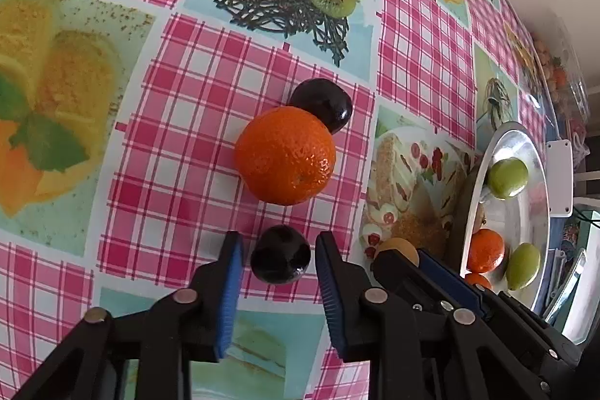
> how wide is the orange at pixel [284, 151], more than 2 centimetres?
Yes
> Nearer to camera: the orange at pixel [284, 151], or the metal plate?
orange
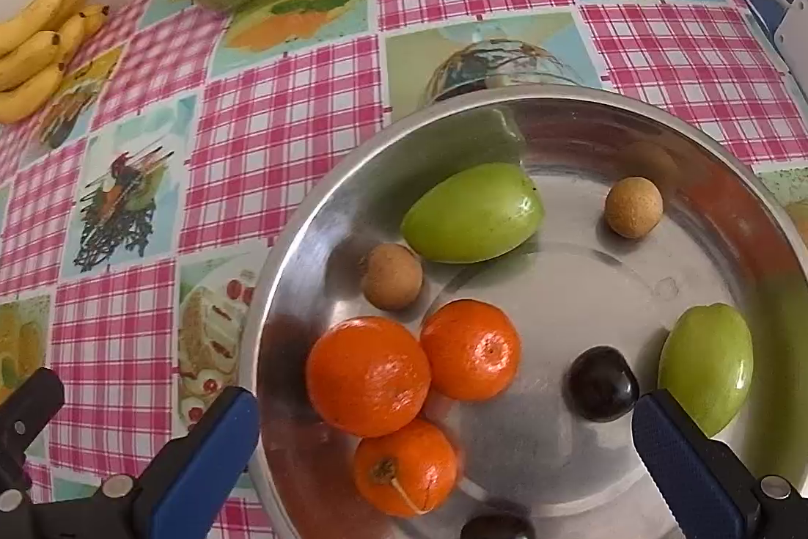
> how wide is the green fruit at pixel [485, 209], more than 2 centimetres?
Yes
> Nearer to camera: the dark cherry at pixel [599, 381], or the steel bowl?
dark cherry
